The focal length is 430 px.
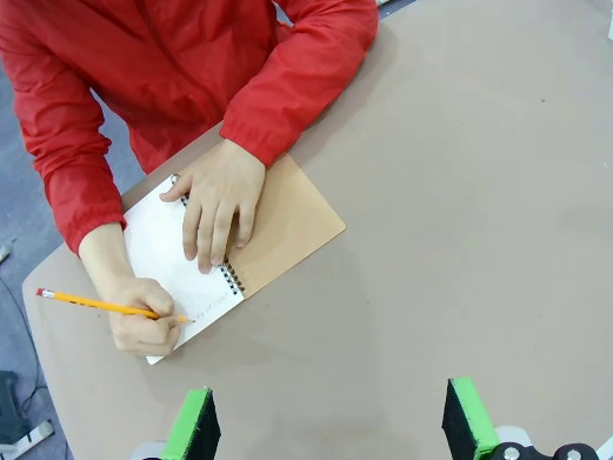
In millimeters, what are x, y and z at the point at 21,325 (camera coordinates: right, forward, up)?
(-1273, 1576, -412)

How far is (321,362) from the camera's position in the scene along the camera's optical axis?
0.42 meters

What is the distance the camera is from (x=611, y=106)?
44.3 cm

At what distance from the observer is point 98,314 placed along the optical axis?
0.51m

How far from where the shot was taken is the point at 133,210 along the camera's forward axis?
0.55 metres

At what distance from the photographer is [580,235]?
40.0cm

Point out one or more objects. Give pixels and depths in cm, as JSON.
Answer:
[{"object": "table", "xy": [480, 204], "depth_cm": 44.2}]

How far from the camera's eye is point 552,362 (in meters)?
0.36

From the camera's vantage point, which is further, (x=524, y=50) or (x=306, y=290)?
(x=524, y=50)

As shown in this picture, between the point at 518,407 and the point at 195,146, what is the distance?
0.51 m

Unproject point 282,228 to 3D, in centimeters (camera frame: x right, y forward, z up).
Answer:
(-2.7, 48.7, 0.1)

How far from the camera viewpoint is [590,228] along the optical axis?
399 millimetres

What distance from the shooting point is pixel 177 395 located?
0.44 meters

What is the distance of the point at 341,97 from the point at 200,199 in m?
0.23

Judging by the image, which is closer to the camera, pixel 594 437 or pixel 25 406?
pixel 594 437

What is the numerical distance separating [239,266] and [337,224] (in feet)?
0.40

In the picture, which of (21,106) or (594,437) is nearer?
(594,437)

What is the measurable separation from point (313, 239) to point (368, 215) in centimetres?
6.7
